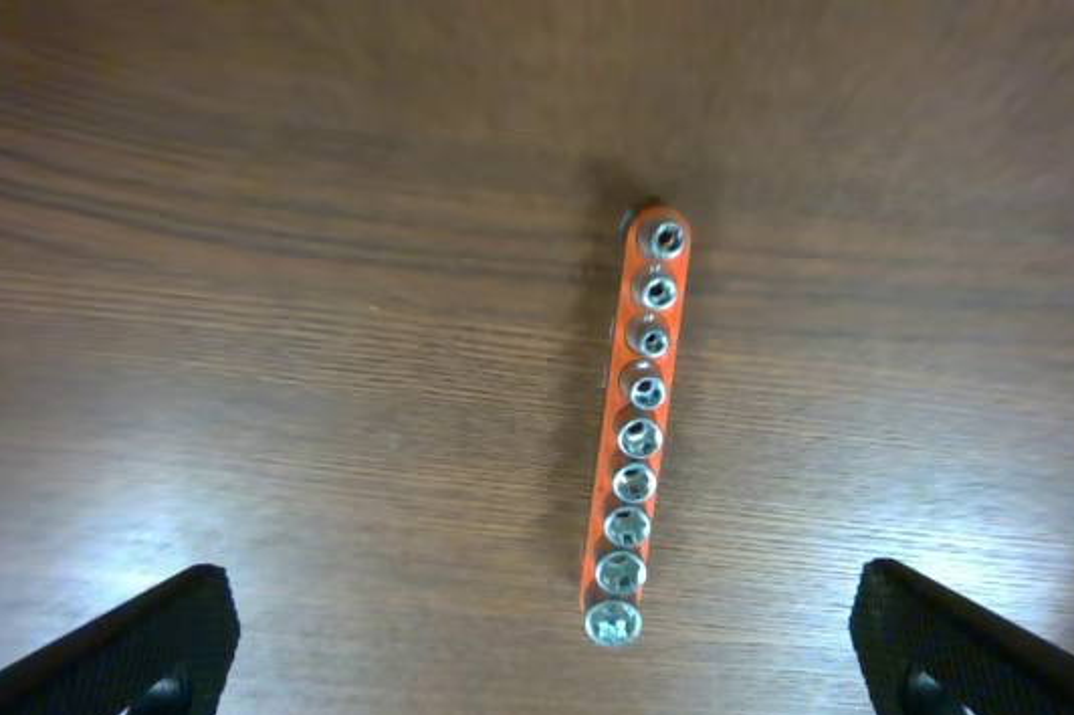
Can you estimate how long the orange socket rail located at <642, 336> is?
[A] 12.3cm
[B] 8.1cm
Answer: A
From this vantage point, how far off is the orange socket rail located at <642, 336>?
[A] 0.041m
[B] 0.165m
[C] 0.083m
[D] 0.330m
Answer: B
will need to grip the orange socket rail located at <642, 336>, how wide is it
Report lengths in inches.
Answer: 0.7in
